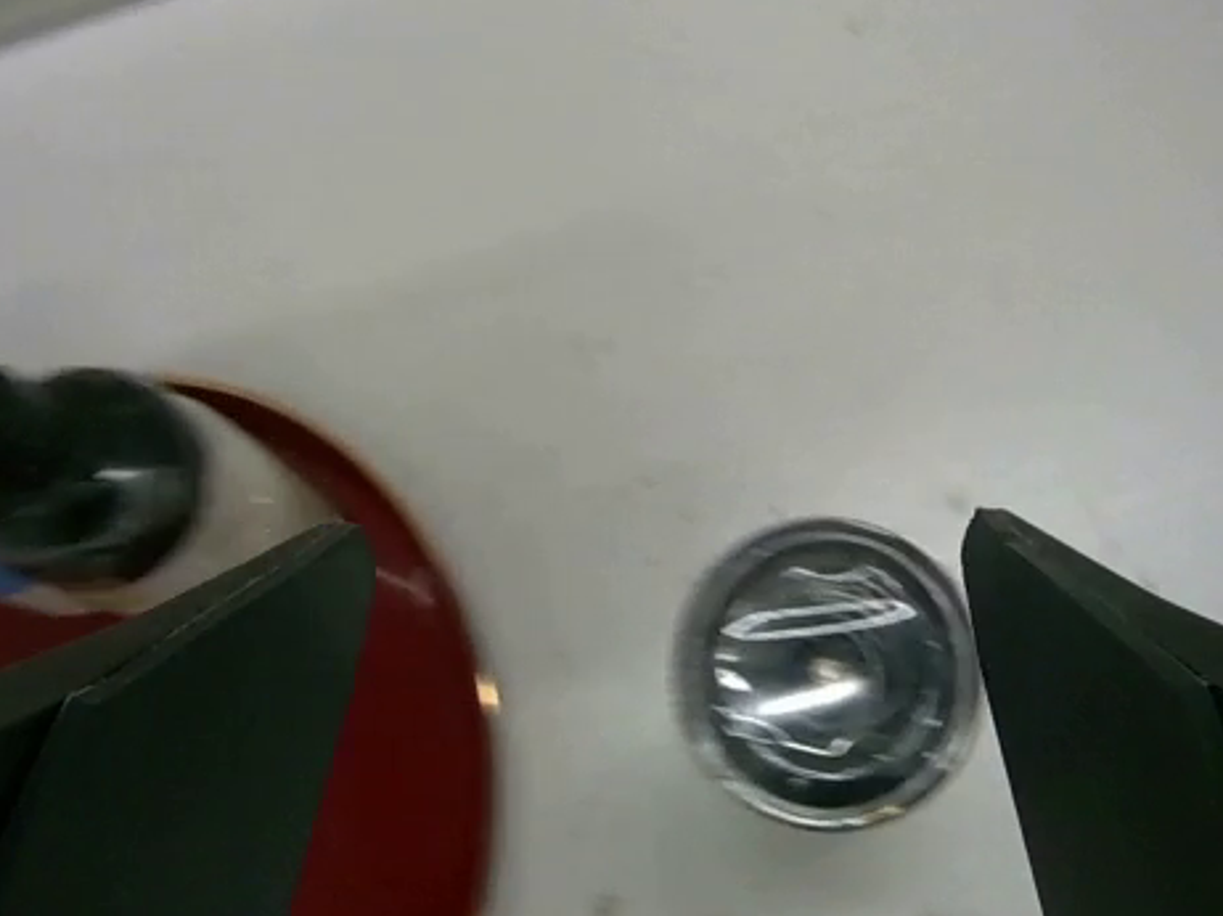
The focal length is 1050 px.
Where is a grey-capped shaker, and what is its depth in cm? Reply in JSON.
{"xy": [827, 671], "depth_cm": 21.2}
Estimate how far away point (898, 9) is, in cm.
43.3
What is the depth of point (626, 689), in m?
0.343
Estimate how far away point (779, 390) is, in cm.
37.6
